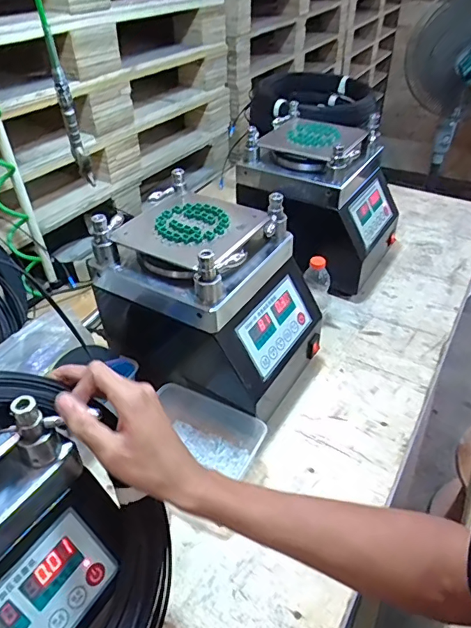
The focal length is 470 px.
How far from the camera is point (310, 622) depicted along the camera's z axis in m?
0.528

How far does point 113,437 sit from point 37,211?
810 millimetres

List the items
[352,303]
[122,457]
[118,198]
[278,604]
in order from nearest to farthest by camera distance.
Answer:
[122,457] < [278,604] < [352,303] < [118,198]

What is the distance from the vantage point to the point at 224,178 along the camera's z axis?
1.346 metres

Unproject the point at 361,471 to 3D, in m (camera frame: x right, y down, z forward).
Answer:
(0.179, 0.223, 0.672)

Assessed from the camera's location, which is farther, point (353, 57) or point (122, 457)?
point (353, 57)

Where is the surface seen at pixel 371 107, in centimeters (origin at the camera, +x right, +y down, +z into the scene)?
(34.5, -52.6, 120.6)

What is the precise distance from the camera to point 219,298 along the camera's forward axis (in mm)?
596

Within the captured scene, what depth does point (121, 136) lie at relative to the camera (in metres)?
1.167

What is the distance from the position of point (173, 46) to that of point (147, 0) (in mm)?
210

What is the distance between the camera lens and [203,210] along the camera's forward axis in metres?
0.685

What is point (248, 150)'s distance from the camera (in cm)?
89.9

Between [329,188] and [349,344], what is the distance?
28.6 centimetres

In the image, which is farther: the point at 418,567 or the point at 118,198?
the point at 118,198

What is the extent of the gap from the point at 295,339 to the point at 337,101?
906 millimetres

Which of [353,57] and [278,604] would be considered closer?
[278,604]

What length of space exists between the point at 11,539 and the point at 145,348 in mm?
375

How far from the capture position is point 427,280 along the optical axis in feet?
3.382

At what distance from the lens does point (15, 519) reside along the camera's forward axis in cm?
40.4

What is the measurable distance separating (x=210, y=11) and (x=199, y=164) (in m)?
0.450

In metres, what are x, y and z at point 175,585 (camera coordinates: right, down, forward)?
(-0.071, 0.321, 0.561)

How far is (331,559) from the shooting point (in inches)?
15.83

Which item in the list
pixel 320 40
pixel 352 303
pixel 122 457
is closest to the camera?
pixel 122 457
